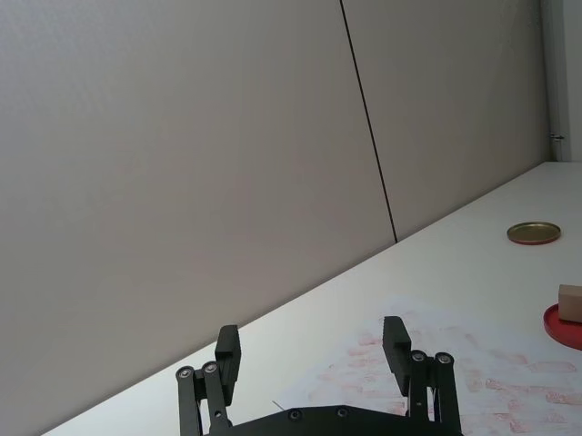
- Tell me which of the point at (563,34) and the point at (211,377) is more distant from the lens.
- The point at (563,34).
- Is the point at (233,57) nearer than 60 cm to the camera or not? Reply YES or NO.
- YES.
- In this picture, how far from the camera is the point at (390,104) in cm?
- 56.9 cm.
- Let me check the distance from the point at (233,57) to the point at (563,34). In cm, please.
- 66.4 cm.
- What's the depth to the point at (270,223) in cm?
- 49.8 cm.
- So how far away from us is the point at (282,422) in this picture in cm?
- 11.8 cm.
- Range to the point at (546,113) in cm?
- 76.5 cm.
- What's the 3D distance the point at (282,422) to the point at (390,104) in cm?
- 53.6 cm.
